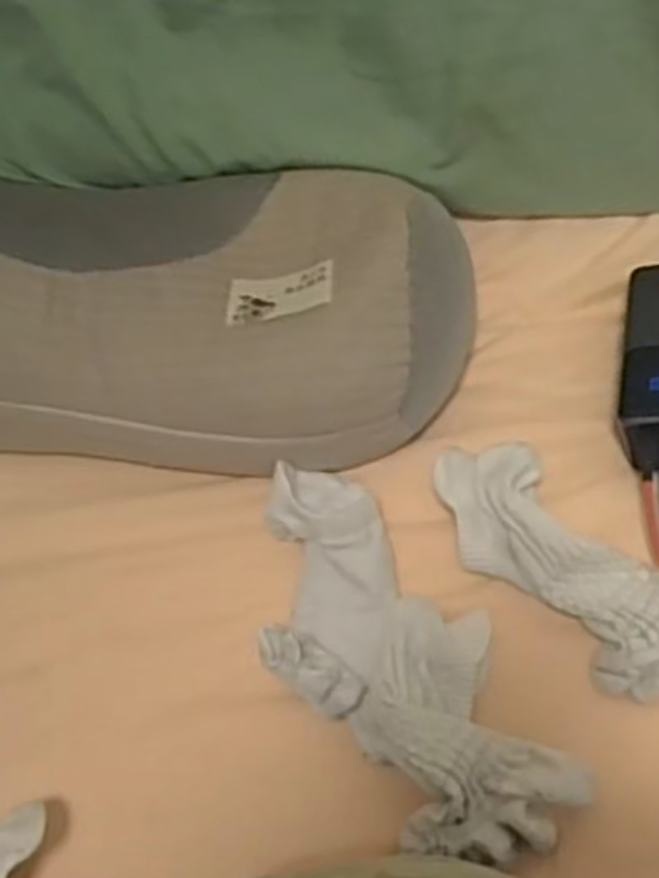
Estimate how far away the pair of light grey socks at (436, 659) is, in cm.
51.6
